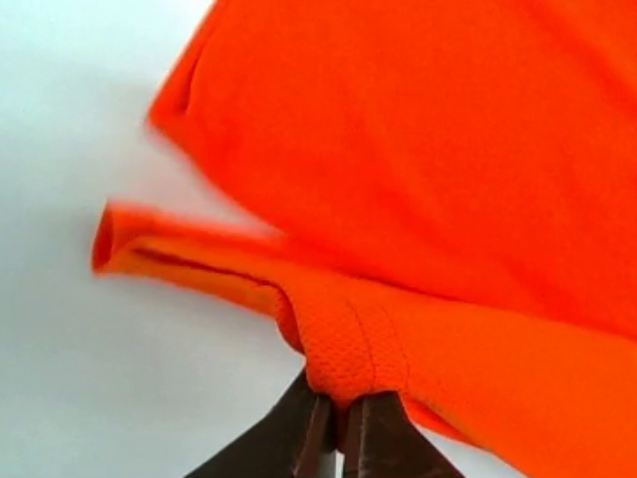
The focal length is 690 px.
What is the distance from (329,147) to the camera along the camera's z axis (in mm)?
348

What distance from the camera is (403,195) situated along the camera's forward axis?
1.194 ft

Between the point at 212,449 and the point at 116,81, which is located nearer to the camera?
the point at 116,81

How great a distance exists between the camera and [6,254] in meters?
0.328

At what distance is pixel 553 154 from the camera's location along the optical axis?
381 mm

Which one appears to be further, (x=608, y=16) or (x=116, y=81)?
(x=608, y=16)

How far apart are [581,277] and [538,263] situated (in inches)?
1.38

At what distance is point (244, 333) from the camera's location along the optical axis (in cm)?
36.8

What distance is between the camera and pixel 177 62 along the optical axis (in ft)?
1.055

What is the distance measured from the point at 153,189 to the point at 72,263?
0.052 meters

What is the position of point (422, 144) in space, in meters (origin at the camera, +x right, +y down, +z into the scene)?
(0.054, -0.048, 0.359)

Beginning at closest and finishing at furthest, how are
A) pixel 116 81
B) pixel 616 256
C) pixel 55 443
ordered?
pixel 116 81, pixel 55 443, pixel 616 256

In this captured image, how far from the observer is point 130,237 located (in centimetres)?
32.8

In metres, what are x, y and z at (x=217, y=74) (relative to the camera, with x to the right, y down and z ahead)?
(-0.045, -0.074, 0.326)

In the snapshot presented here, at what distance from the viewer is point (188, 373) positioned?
0.367 meters

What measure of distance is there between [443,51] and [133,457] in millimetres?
269

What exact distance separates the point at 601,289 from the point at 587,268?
0.068 feet

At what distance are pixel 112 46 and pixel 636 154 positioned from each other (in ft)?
0.950

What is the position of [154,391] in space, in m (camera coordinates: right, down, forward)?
(-0.086, 0.081, 0.365)

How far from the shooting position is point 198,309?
1.174ft

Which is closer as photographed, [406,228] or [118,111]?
[118,111]

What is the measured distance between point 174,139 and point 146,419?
0.150 metres

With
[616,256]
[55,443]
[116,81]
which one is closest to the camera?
[116,81]
